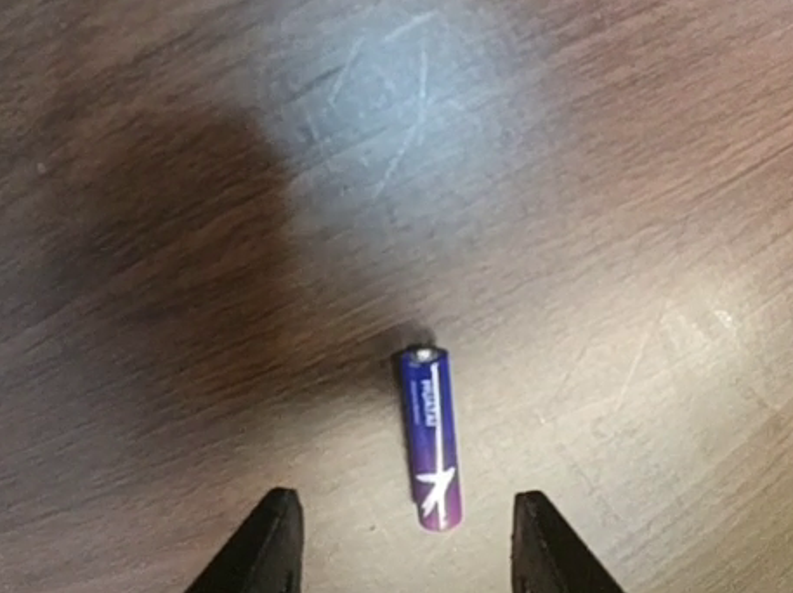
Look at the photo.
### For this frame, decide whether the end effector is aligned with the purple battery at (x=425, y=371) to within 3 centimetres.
Yes.

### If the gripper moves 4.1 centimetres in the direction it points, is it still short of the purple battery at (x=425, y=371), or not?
No.

